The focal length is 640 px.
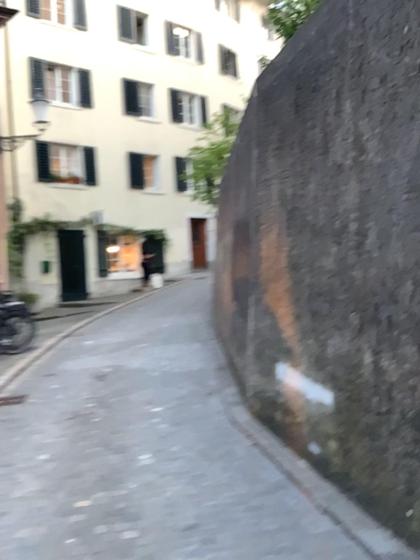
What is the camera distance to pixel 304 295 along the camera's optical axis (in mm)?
4053

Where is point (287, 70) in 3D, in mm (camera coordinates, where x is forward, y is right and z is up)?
(4486, 554, 1507)

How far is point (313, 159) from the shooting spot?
391 centimetres

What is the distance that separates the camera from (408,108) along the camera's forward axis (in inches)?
113

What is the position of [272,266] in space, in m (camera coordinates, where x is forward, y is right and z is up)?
(4.61, 0.45, 0.10)

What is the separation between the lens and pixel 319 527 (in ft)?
10.6

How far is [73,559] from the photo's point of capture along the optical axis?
3015 millimetres

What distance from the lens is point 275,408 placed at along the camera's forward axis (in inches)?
178

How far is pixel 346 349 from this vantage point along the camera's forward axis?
3.44m

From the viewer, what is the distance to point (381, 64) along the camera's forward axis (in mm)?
3112

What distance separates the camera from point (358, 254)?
3.33 metres

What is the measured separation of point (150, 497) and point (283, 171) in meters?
2.26

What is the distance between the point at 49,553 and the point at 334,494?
1.47 m

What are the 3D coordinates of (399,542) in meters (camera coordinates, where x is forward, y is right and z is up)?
(2.87, 0.83, -1.15)

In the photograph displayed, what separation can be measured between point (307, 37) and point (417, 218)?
1895mm

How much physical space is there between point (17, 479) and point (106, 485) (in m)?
0.61

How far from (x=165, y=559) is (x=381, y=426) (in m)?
1.16
